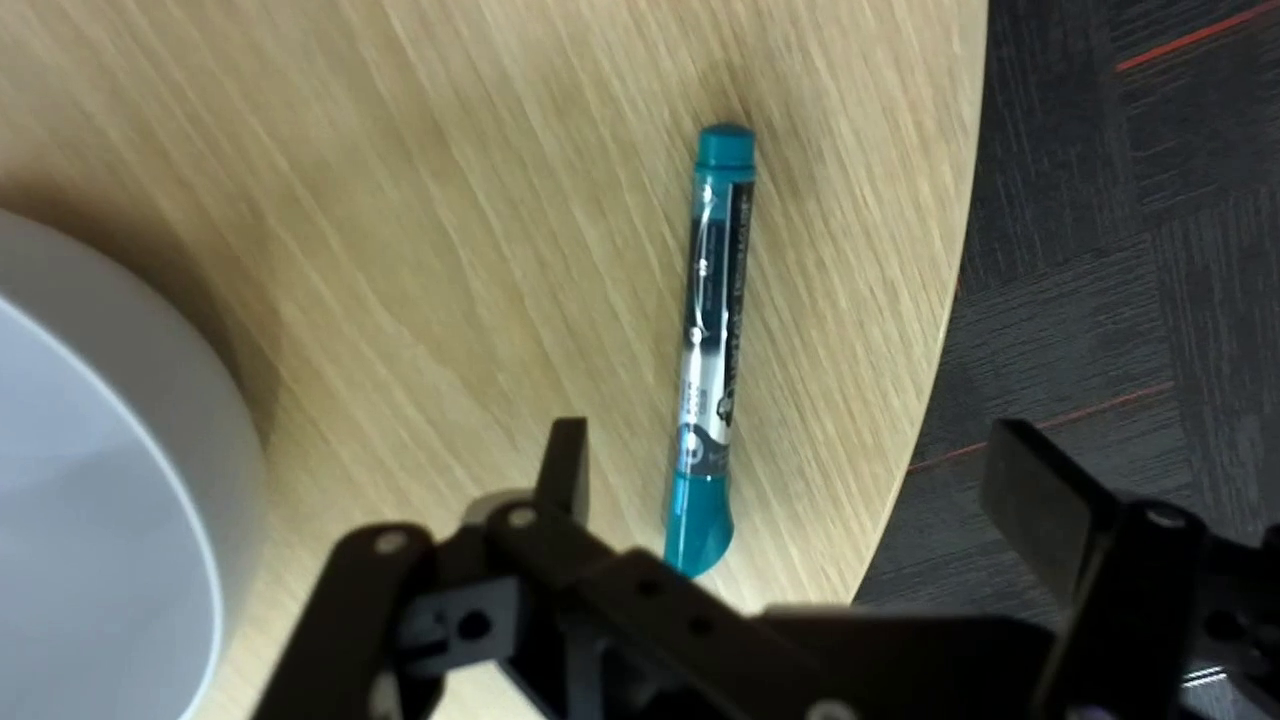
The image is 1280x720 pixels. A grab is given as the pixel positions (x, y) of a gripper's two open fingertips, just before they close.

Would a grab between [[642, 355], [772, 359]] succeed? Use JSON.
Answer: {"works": true}

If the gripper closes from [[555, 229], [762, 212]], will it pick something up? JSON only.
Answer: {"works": false, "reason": "off_balance"}

